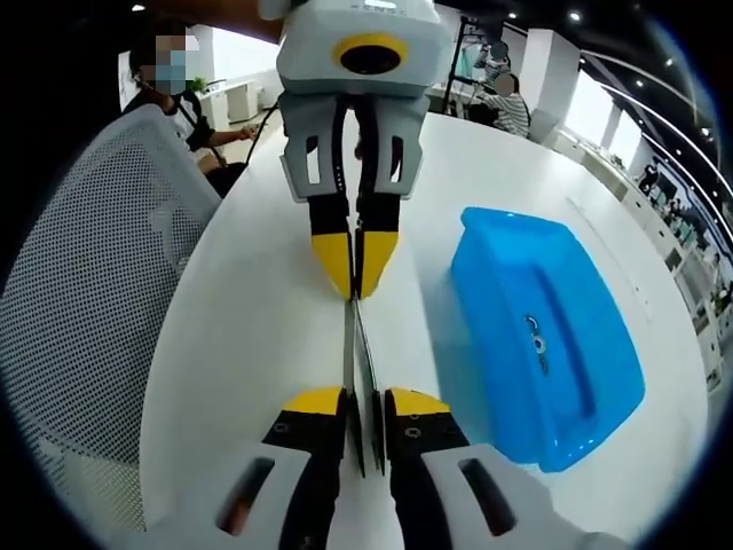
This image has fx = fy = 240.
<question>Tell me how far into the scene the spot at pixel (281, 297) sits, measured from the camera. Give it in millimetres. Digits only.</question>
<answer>159</answer>
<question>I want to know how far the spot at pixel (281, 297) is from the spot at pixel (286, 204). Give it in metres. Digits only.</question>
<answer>0.115</answer>
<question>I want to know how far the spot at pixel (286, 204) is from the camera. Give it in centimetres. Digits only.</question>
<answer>22.9</answer>
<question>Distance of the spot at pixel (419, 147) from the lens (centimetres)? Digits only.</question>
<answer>12.2</answer>
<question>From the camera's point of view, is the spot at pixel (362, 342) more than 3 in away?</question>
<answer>yes</answer>
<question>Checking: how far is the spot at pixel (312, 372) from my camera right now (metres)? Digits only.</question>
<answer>0.129</answer>
